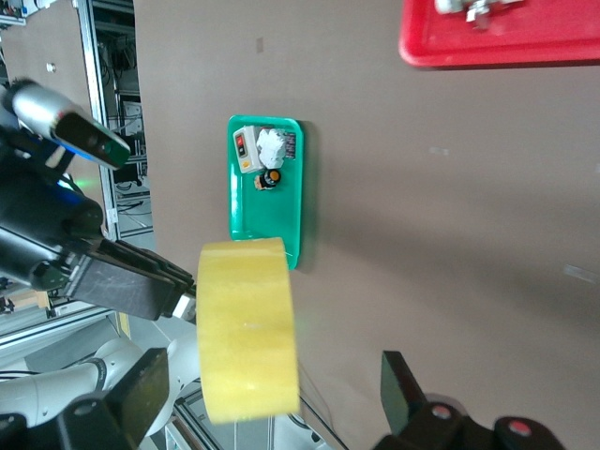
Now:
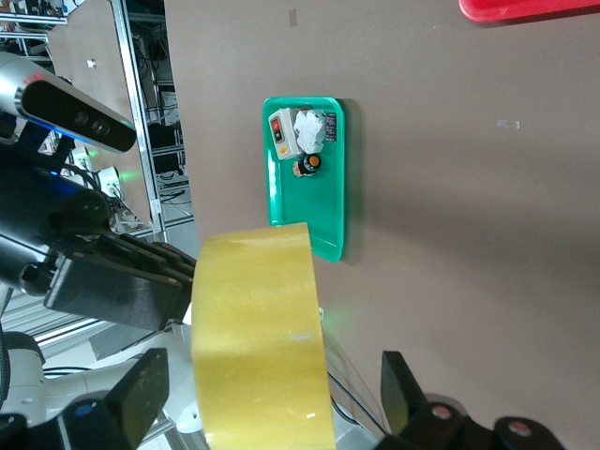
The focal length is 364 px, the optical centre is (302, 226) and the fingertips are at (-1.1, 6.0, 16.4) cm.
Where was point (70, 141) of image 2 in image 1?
[71, 155]
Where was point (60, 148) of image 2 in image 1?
[62, 162]
